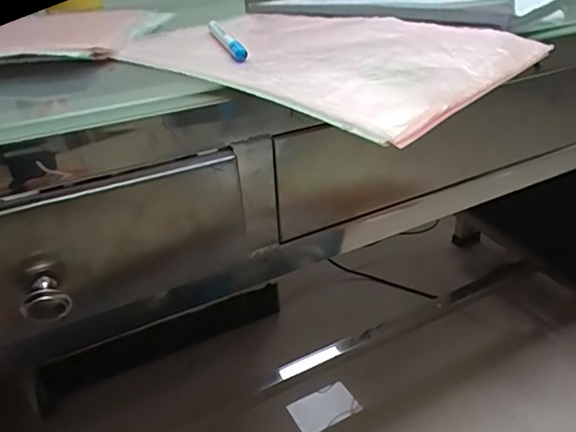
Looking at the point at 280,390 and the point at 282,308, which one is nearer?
the point at 280,390

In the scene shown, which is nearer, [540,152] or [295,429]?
[540,152]

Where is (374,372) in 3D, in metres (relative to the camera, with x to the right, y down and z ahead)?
(0.180, 0.326, 1.016)

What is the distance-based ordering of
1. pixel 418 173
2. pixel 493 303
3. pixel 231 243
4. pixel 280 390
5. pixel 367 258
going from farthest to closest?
pixel 367 258 > pixel 493 303 > pixel 280 390 > pixel 418 173 > pixel 231 243

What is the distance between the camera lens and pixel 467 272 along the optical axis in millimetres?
1488

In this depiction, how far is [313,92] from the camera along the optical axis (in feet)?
0.928

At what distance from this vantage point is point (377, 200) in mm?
403

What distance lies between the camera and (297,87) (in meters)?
0.287

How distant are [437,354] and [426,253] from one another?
0.457m

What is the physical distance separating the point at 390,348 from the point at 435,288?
0.526m

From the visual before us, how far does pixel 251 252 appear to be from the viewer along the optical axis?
364mm

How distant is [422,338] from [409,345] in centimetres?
3.5

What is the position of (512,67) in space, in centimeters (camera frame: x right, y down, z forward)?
(14.8, -9.8, 32.1)

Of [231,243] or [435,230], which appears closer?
[231,243]

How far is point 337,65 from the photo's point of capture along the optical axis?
320 millimetres

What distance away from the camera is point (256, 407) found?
34.94 inches

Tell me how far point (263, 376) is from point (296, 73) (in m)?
0.710

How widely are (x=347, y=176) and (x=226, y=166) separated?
10.4 cm

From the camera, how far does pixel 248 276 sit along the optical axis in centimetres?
38.8

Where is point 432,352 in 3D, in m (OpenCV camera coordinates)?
(0.302, 0.286, 1.023)

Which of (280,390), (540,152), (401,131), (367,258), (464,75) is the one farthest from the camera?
(367,258)

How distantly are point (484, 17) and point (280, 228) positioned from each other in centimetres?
24.6

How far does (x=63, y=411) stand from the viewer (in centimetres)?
99.5
